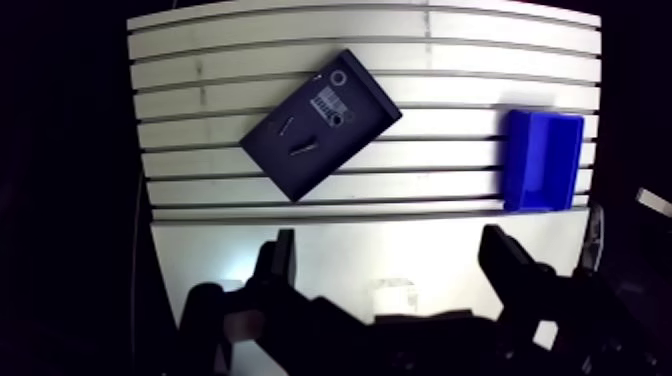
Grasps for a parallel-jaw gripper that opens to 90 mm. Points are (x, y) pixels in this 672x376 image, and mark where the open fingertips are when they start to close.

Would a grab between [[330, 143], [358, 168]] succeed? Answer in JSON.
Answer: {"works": true}

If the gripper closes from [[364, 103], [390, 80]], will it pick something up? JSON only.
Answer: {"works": true}

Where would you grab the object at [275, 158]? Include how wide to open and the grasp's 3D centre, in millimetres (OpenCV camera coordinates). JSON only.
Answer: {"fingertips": [[302, 163], [319, 130]], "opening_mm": 58, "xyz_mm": [-16, -68, 578]}

